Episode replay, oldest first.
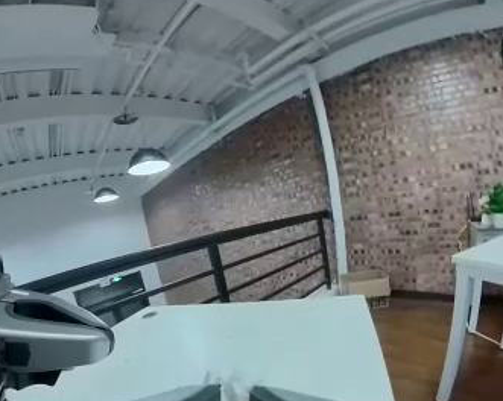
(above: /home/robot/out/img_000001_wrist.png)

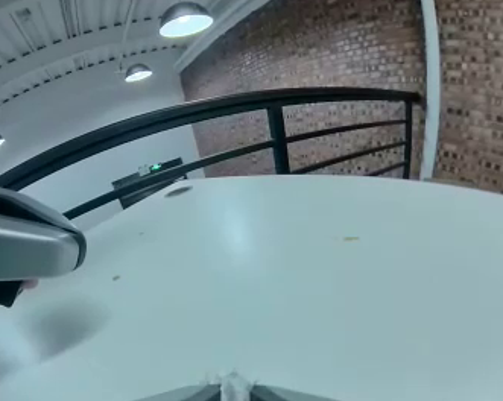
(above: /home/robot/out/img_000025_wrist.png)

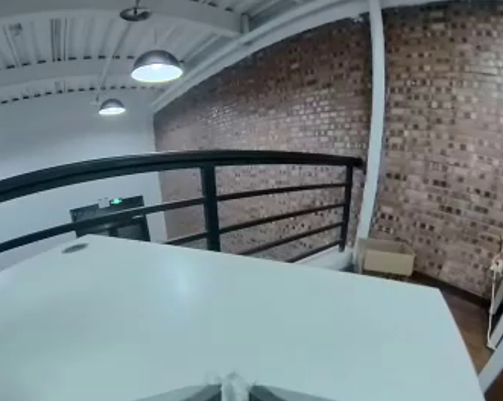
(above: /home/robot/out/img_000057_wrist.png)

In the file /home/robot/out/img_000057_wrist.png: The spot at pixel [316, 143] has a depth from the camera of 2.6 metres.
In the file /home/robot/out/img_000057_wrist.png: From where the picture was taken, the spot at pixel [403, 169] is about 1.9 metres away.
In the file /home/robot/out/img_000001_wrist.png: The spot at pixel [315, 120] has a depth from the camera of 2.7 metres.
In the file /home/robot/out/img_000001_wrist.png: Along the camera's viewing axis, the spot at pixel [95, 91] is 2.6 metres out.
